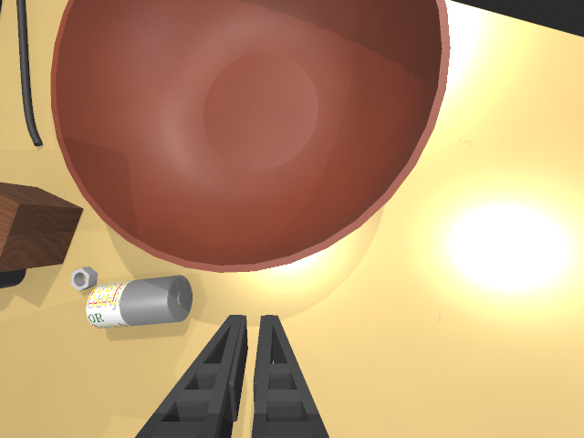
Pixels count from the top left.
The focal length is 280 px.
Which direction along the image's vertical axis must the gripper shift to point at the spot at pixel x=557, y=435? From the wrist cam's viewpoint, getting the tool on the spot at pixel x=557, y=435 means going down.
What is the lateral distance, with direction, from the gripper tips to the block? The lateral shift required before the jaws line up with the block is 13.4 centimeters left.
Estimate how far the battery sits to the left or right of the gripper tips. The left/right displacement of the battery relative to the tool tip is 6.8 centimeters left.
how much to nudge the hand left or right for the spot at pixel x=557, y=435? I need to move sideways to line up with the spot at pixel x=557, y=435, and the move is 14.6 centimeters right.
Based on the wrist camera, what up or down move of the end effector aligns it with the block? The gripper-frame vertical offset from the gripper line to the block comes out to 0.6 centimeters up.
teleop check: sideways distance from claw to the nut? The side-to-side move that centers the gripper on the nut is 12.4 centimeters left.
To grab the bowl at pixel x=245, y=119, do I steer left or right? To reach the bowl, the hand has to go left.
